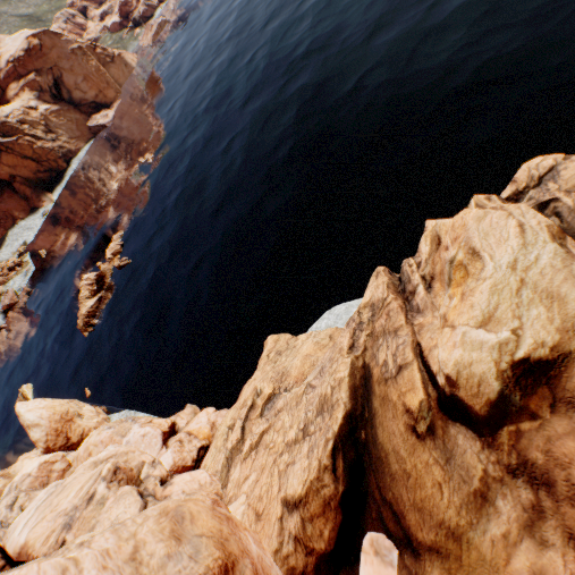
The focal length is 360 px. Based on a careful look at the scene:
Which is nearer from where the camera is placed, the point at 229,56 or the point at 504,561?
the point at 504,561

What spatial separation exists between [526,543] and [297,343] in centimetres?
2216

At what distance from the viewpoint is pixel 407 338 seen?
458 inches

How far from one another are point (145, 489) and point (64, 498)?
373 cm

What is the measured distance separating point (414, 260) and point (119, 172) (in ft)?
237

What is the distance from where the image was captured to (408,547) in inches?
394

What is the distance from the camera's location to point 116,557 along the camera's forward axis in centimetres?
436

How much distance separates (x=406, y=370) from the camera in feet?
35.5

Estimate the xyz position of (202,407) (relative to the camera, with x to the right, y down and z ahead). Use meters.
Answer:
(-7.79, 11.10, 33.68)

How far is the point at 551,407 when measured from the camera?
7870mm

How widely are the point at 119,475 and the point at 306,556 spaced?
42.3 feet

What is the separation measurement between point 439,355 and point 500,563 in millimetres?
4695

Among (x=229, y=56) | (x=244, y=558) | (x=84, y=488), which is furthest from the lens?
(x=229, y=56)

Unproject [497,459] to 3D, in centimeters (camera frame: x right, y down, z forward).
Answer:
(501, 411, 842)

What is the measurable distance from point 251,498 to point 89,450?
2130 cm

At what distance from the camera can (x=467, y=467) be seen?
8.90m

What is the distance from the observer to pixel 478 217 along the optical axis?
1097cm

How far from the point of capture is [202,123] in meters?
61.0

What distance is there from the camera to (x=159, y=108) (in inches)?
2990

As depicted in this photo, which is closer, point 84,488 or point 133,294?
point 84,488

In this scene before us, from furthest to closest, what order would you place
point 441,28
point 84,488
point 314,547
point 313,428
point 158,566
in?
point 441,28 → point 84,488 → point 313,428 → point 314,547 → point 158,566

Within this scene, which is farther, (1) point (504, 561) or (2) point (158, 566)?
(1) point (504, 561)

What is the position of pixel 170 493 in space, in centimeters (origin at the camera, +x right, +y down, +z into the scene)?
(-603, 1072, 1900)
